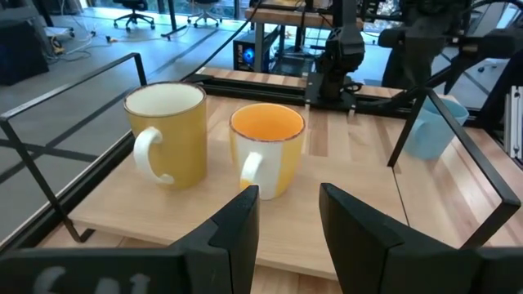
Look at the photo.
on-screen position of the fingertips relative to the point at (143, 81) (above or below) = below
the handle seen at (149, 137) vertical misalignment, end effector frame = down 2.5 centimeters
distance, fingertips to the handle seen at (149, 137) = 20.8 centimeters
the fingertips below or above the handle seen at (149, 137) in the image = below
